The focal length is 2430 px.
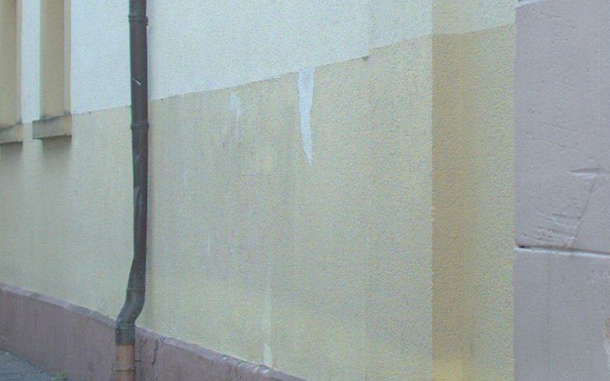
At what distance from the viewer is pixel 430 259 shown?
817 centimetres

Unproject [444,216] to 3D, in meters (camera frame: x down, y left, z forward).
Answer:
(0.08, -0.46, 8.04)

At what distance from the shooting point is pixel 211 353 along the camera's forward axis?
12.5m

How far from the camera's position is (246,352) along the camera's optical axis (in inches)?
462

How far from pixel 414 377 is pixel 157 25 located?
18.7ft

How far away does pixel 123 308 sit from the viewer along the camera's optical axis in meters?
15.4

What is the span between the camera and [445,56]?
8.01 m

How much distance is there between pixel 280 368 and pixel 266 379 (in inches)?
5.5

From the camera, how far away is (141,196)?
48.5 feet

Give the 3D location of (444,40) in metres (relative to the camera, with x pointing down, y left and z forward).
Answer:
(-0.50, -0.46, 8.07)

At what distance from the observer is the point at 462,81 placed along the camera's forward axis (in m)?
8.04

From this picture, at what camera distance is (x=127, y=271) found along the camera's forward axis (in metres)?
15.2

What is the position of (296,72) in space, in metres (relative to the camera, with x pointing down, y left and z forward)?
(-0.51, 0.04, 10.67)

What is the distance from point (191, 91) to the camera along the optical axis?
42.9 ft
